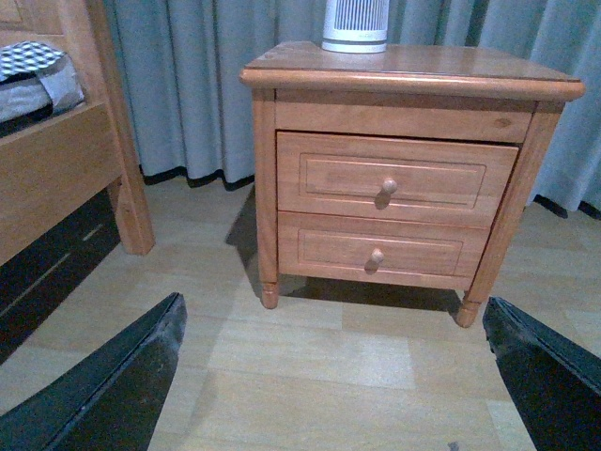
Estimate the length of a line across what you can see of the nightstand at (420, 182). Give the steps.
True span ≈ 41.6 cm
Endpoints: (256, 166), (529, 193)
Apparent span = sqrt((529 - 256)^2 + (193 - 166)^2) = 274 px
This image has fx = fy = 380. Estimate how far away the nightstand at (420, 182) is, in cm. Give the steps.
Distance = focal length * true span / apparent span = 380 * 41.6 / 274 = 57.7 cm
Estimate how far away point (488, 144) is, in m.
0.547
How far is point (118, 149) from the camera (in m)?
0.751
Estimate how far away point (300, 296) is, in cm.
82.2
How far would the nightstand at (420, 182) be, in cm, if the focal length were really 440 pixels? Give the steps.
Distance = focal length * true span / apparent span = 440 * 41.6 / 274 = 66.8 cm
